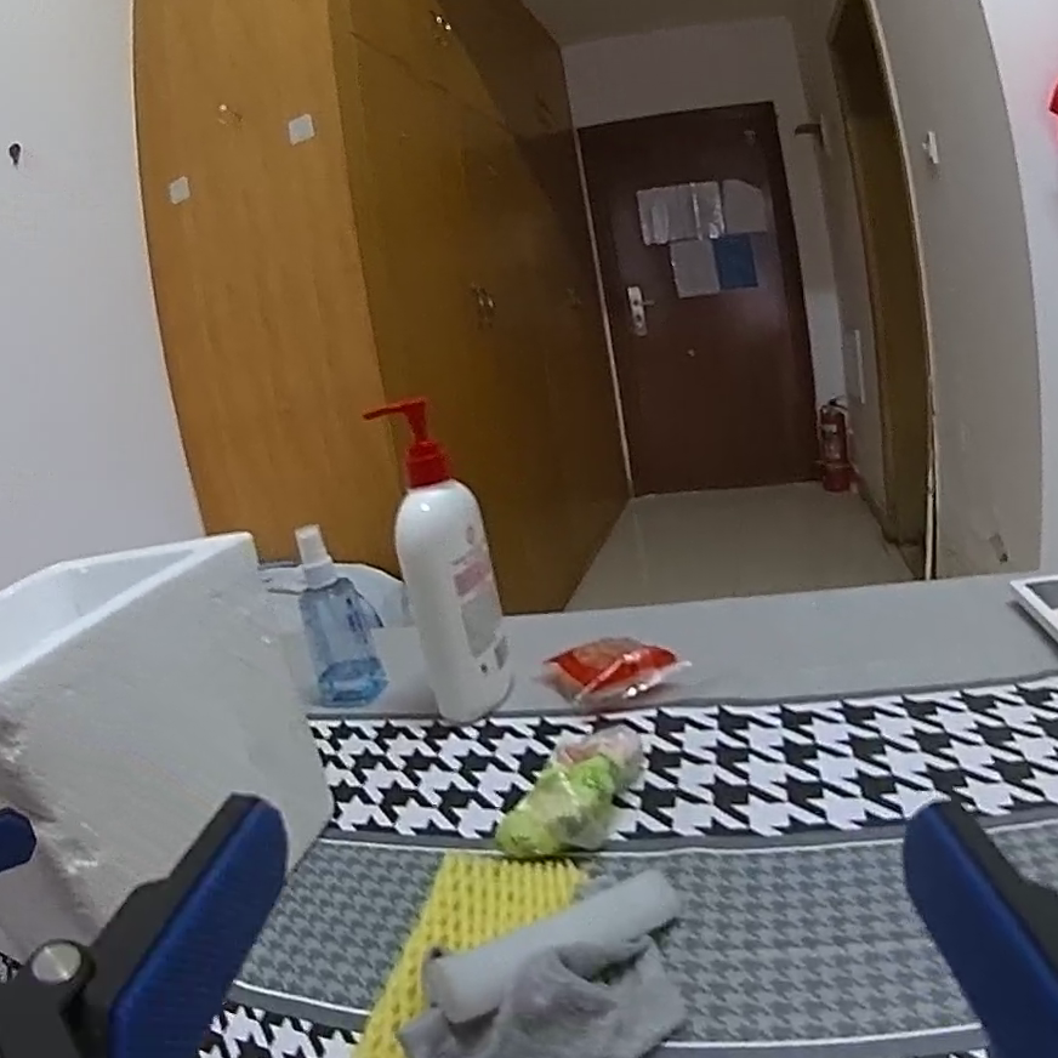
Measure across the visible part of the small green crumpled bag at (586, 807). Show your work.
Real size ≈ 4.3 cm
Edges: (540, 770), (613, 829)
Size in pixels = √((613 − 540)² + (829 − 770)²) = 94 px
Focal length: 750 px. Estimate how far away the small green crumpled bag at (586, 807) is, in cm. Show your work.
Depth = focal length × real size / size in pixels = 750 × 4.3 / 94 = 34.3 cm
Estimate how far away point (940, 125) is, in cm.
130.0
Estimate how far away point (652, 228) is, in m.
3.518
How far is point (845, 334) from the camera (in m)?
3.323
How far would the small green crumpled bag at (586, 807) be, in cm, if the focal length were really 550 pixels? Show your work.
Depth = focal length × real size / size in pixels = 550 × 4.3 / 94 = 25.2 cm
